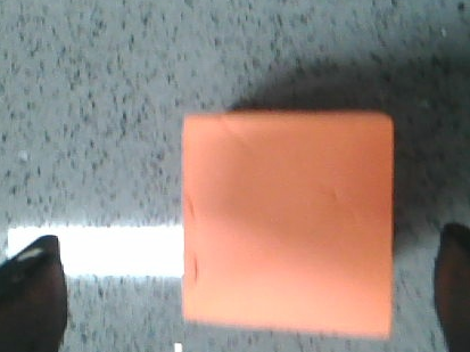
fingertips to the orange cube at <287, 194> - 5 cm.
